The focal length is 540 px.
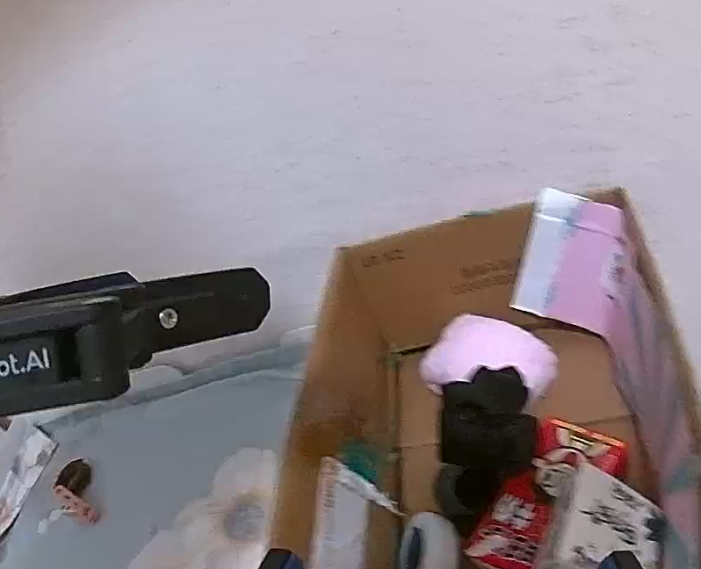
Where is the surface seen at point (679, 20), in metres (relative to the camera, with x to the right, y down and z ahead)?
(0.149, -0.143, 0.211)

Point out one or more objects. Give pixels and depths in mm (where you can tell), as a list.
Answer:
- red packet (518, 518): 222 mm
- white carton (602, 518): 180 mm
- pink cloth (492, 356)

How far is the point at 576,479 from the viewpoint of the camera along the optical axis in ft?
0.64

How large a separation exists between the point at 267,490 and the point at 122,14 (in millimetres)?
317

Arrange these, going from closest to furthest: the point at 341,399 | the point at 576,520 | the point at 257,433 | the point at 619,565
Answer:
1. the point at 619,565
2. the point at 576,520
3. the point at 341,399
4. the point at 257,433

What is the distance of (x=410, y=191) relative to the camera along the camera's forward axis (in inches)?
12.31

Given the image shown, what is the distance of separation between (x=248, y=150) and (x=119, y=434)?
0.28 m

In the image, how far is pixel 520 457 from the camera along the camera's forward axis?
0.765ft

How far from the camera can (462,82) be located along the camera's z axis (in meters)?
0.26

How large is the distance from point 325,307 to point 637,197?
18.5 cm

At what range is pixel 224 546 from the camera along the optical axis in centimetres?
31.8

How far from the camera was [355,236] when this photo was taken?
34.3 cm

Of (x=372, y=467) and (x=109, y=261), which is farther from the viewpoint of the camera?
(x=109, y=261)

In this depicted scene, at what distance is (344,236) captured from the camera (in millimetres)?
345

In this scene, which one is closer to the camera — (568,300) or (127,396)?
(568,300)

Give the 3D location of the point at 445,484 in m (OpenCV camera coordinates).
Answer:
(0.048, 0.103, 0.263)

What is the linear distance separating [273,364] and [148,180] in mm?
178

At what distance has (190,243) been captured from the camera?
1.240ft
